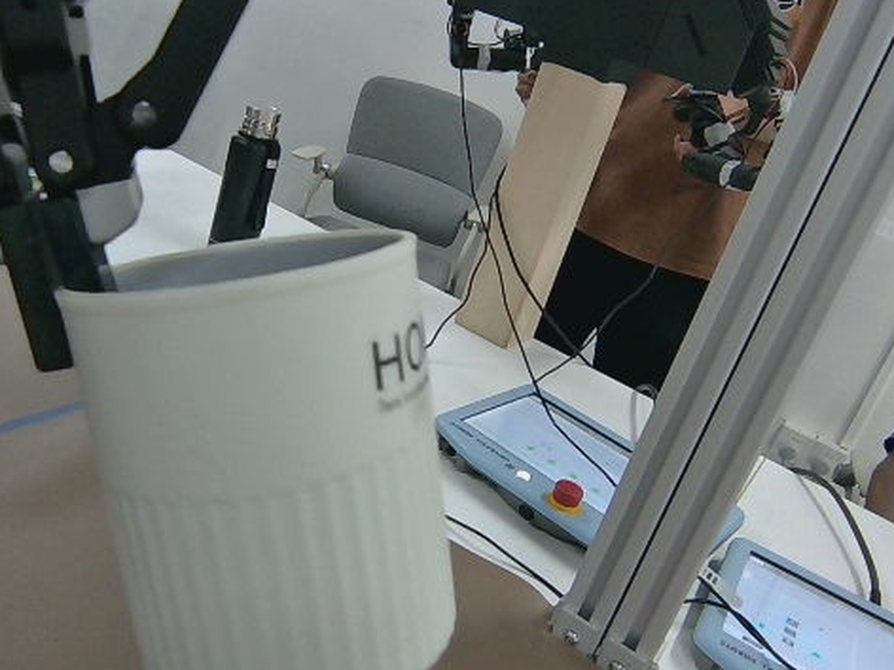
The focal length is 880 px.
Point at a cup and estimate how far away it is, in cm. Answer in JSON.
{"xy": [252, 373], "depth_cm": 18.0}
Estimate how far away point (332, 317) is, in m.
0.183
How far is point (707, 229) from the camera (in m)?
1.507
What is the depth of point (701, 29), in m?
1.048
